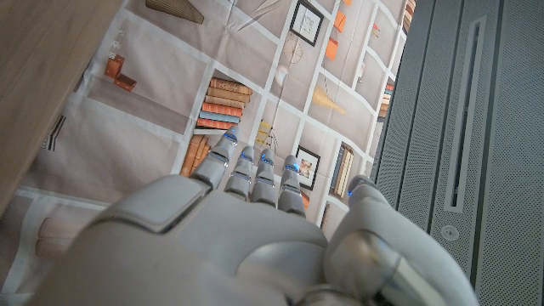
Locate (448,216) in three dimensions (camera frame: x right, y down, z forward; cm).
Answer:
(95.8, 29.0, 104.6)

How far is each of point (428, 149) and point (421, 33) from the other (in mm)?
1036

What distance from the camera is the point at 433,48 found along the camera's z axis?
1.481 m

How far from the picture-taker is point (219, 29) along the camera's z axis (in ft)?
1.602

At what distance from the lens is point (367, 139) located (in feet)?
2.397

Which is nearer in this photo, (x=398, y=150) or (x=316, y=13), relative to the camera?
(x=316, y=13)

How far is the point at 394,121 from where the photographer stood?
60.90 inches

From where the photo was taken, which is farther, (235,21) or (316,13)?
(316,13)

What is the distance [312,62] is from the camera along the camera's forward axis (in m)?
0.610

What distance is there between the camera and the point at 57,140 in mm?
365

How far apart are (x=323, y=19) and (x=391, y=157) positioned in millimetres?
1187

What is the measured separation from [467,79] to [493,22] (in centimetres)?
35.1

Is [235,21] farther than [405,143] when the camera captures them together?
No

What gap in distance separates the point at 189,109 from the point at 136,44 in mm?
161

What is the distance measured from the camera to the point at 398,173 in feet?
4.496

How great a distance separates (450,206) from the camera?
1.052m

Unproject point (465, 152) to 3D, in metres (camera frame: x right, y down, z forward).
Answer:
(1.091, -0.038, 1.084)

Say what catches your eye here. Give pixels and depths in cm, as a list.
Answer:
- bookshelf backdrop (229, 93): 50.3 cm
